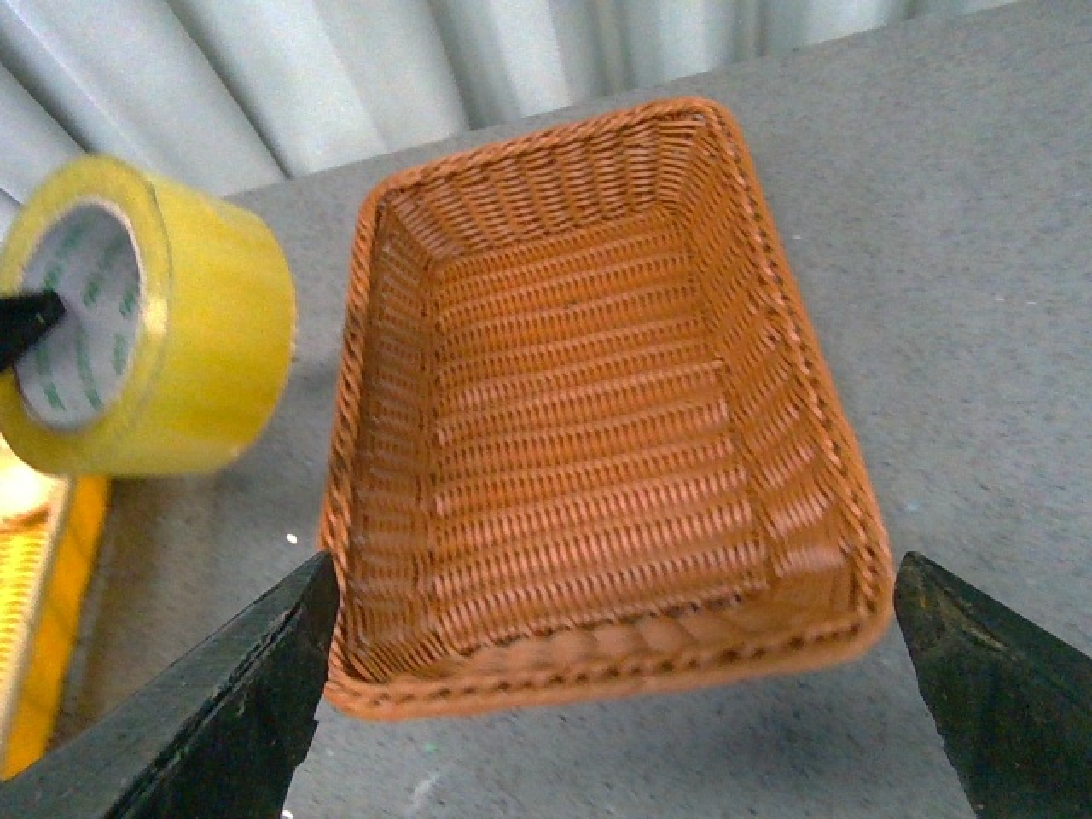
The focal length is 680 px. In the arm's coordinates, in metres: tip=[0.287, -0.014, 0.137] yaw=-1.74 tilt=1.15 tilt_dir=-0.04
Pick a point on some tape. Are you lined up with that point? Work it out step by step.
Tape: at (190, 342)
Going straight down, the gripper lands at: (713, 778)
Error right in the picture ≈ -0.137 m
Error up in the picture ≈ 0.103 m
Picture right, in the arm's axes = (cos(yaw), sin(yaw)) = (cos(-1.74), sin(-1.74)) = (-0.168, -0.986)
Picture up, in the arm's axes = (-sin(yaw), cos(yaw)) = (0.986, -0.168)
Move = error right × picture right + error up × picture up = -0.137 × (-0.168, -0.986) + 0.103 × (0.986, -0.168) = (0.125, 0.118) m
New position = tip + move = (0.287, -0.014) + (0.125, 0.118) = (0.412, 0.104) m
Distance to move = √(0.125² + 0.118²) = 0.172 m
Lined up (within 0.02 m)? 0.172 ≥ 0.02, so no
